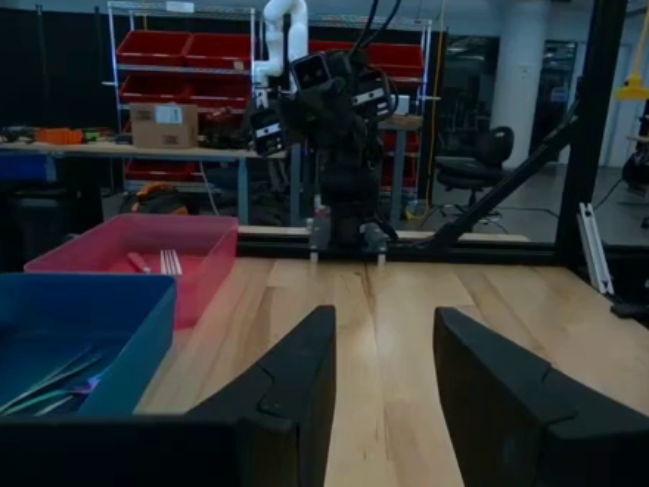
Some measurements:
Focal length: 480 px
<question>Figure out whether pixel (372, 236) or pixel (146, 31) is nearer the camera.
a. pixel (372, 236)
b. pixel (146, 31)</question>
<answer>a</answer>
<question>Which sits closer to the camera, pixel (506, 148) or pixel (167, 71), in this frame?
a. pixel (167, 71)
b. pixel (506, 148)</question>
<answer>b</answer>
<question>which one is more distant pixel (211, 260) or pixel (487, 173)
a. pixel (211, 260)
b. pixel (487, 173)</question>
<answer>b</answer>
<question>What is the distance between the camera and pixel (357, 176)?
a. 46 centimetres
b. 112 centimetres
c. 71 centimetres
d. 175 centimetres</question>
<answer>c</answer>
